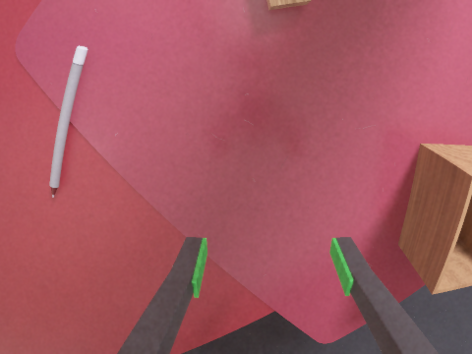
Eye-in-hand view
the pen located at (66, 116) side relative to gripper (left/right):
left
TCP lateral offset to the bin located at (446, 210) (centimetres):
right: 12.4
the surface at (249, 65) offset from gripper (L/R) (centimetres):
left: 1.1
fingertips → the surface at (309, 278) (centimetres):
13.0
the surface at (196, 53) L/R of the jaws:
left
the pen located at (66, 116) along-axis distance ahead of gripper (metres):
0.067
